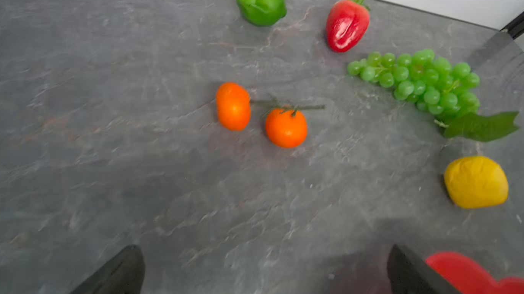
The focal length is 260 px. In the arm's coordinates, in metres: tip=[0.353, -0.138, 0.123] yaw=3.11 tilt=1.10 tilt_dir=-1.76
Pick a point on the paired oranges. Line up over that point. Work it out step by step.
Paired oranges: pixel (286, 129)
Going straight down, the gripper lands at: (214, 280)
Offset right in the picture ≈ 0.051 m
Offset up in the picture ≈ 0.114 m
Picture right, in the arm's axes = (cos(yaw), sin(yaw)) = (cos(3.11), sin(3.11)) = (-1.000, 0.032)
Picture up, in the arm's axes = (-sin(yaw), cos(yaw)) = (-0.032, -1.000)
Move = offset right × picture right + offset up × picture up = 0.051 × (-1.000, 0.032) + 0.114 × (-0.032, -1.000) = (-0.055, -0.112) m
Target = tip + move = (0.353, -0.138) + (-0.055, -0.112) = (0.298, -0.250) m
Length of the move = √((-0.055)² + (-0.112)²) = 0.125 m
Lined up already (within 0.02 m)? 0.125 ≥ 0.02, so no
